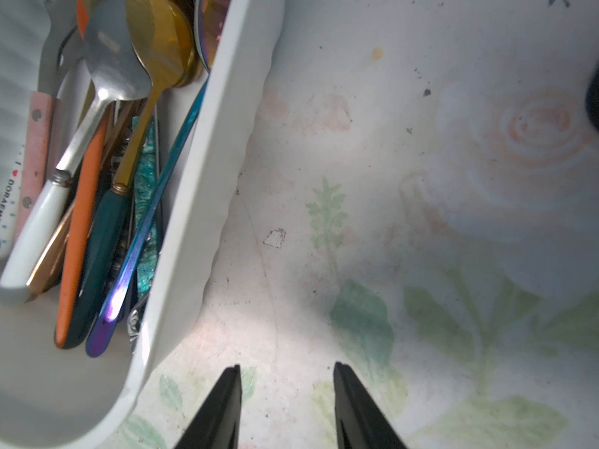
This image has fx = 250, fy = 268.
How far away does the counter at pixel (423, 194) sit from the point where this was shot? Answer in cm. Tell me briefly.

Looks like 13.8 centimeters.

If I'm looking through this camera, how far away is the point at (65, 397)? Answer in cm. Tell me briefly.

Looks like 9.8 centimeters.

whats closer to the camera the point at (521, 273) or the point at (33, 427)
Answer in a sentence.

That would be the point at (33, 427).

The point at (516, 428) and the point at (122, 402): which is further from the camera? Answer in a sentence.

My answer is the point at (516, 428).

Give the depth of the point at (387, 207) relative to the camera. Answer in cm. Tell me briefly.

Somewhere near 13.9 centimeters.

camera to the point at (345, 231) distance pls
Answer in cm. Answer in a sentence.

The depth is 14.0 centimeters.

dist the point at (516, 428) to the counter at pixel (423, 194)? Answer in cm. Tell me briefly.

Roughly 11.8 centimeters.

